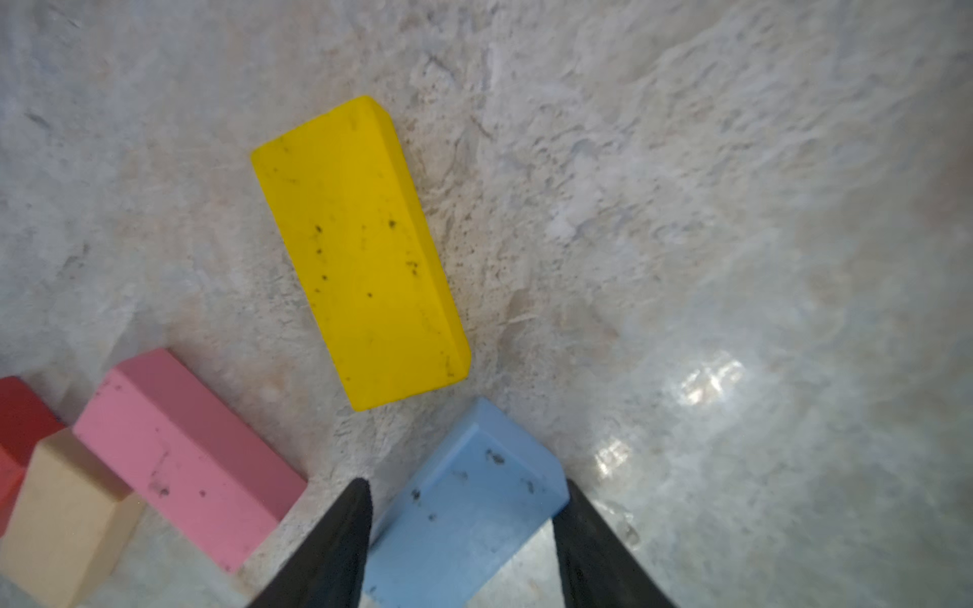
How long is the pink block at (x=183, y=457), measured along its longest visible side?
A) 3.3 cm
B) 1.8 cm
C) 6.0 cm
C
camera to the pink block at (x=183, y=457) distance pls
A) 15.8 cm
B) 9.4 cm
B
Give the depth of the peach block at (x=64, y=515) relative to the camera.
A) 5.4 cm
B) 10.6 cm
B
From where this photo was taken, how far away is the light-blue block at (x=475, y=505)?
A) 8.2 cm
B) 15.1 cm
A
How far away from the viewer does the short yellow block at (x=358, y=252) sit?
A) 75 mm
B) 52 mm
A
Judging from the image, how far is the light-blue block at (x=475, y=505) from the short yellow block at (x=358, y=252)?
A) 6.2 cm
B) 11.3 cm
A
